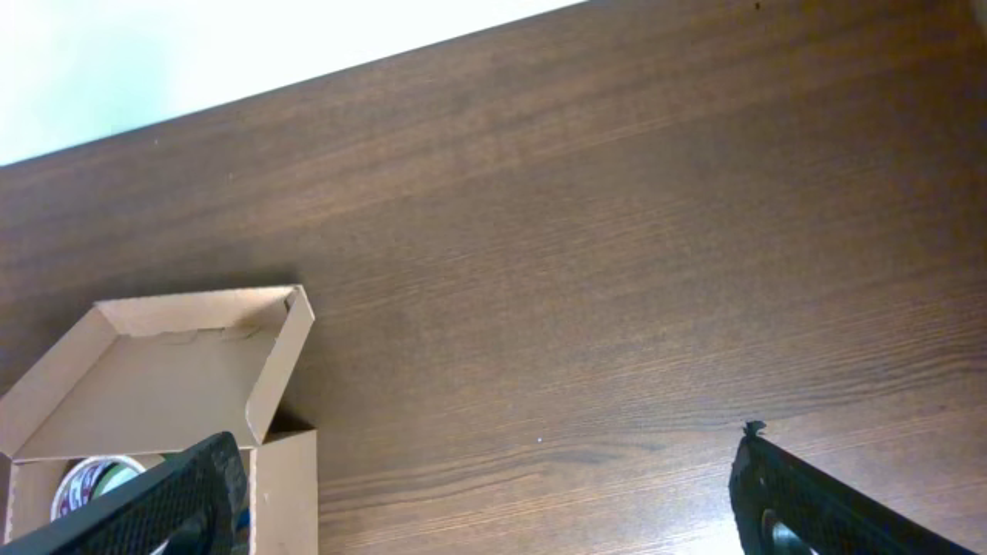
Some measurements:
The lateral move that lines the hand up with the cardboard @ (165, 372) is 27.6 centimetres to the left.
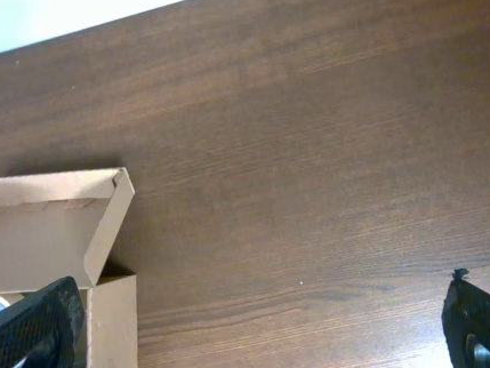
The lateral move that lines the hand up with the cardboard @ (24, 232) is 27.6 centimetres to the left.
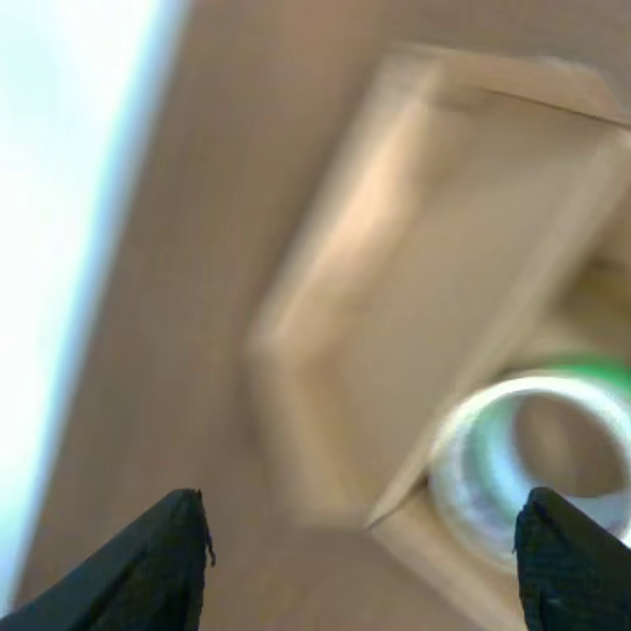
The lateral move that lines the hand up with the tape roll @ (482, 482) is 5.4 centimetres to the right.
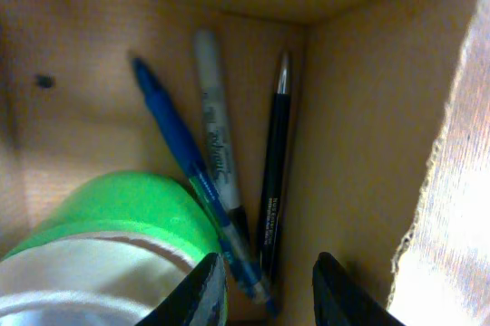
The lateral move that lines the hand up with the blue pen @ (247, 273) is 1.5 centimetres to the left.
